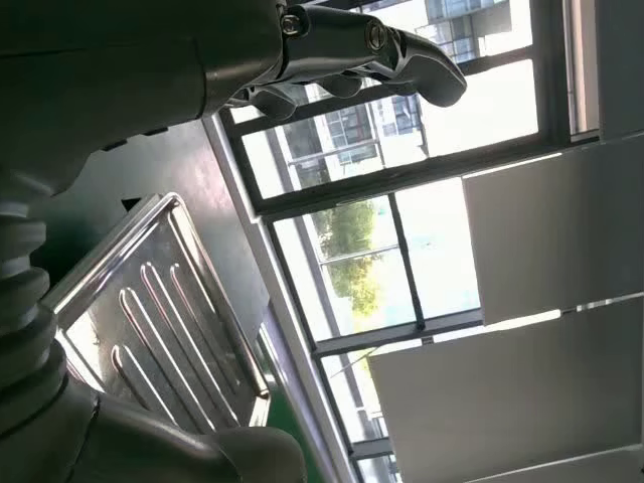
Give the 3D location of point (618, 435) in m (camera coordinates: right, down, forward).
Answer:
(2.199, 1.438, 3.101)

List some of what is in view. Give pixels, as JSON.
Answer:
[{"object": "steel tray", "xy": [165, 322]}]

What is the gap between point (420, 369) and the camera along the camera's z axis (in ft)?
10.20

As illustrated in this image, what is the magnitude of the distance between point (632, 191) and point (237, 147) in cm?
252.4

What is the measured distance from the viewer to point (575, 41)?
254.9 cm

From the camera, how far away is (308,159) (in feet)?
9.81

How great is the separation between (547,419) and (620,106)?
219.0cm

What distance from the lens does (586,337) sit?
2883 mm

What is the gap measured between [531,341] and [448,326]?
1.948 feet

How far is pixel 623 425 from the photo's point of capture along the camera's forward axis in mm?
3074

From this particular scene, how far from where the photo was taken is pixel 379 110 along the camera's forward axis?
2834 mm

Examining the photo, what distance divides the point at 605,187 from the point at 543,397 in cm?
153.3

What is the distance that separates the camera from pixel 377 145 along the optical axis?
9.541ft

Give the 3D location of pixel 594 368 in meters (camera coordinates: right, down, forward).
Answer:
(1.906, 0.891, 2.944)

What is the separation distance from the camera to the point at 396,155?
291.4 cm
